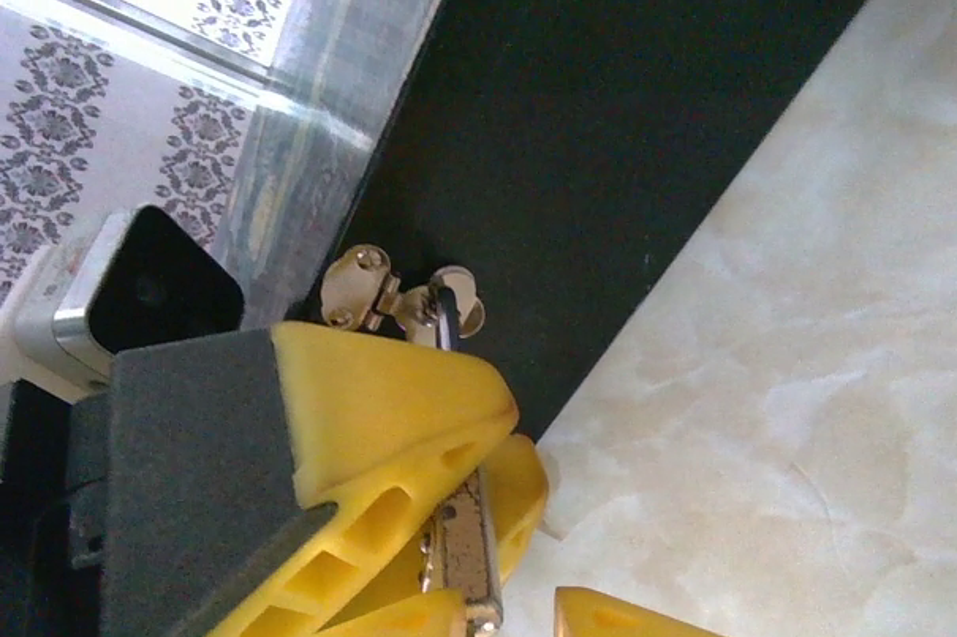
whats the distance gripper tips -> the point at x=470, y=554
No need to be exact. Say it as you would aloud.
Twelve millimetres.
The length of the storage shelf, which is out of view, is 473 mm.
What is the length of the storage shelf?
The storage shelf is 473 mm long.
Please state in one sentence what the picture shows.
The picture shows yellow gripper fingers around a worn padlock that hangs from a metal hasp on a dark surface.
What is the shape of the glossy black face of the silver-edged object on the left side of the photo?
Square with rounded corners
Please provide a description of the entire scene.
Yellow gripper fingers attached to a dark grey body surround a worn padlock, which hangs from a metal hasp on a black panel. A pale, marble-patterned surface occupies the right side of the view. At the upper left, there is a silvery frame beside light wallpaper with dark ornamental motifs, and a device with a black face is visible below it.
